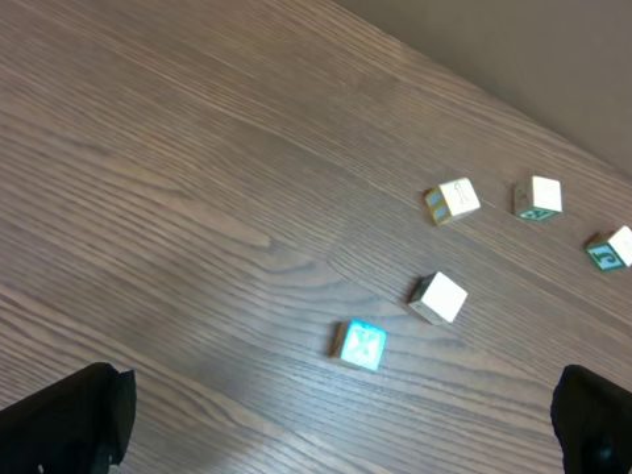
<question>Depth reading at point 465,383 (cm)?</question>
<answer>35.7 cm</answer>
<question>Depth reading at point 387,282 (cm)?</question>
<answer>36.7 cm</answer>
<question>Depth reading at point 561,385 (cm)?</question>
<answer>8.7 cm</answer>
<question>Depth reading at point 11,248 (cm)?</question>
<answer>31.5 cm</answer>
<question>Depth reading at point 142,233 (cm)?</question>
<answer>33.7 cm</answer>
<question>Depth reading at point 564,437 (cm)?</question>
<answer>8.5 cm</answer>
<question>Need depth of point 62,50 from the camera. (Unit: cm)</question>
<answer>36.6 cm</answer>
